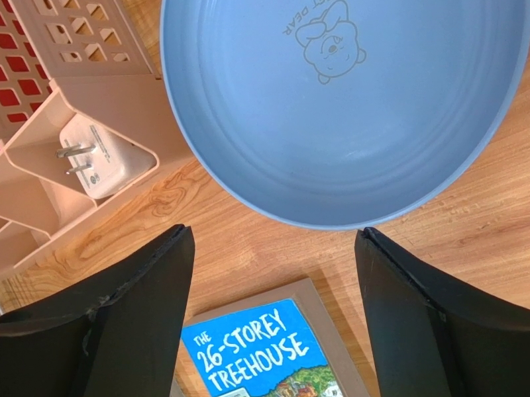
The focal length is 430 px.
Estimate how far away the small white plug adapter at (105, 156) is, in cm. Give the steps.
True span ≈ 5.8 cm
Edge pixels: (75, 116), (126, 184)
Span in pixels = √((126 − 75)² + (184 − 116)²) = 85 px
Depth = focal length × true span / span in pixels = 430 × 5.8 / 85 = 29.3 cm
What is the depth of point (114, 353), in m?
0.080
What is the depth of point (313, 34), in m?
0.232
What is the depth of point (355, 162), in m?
0.233
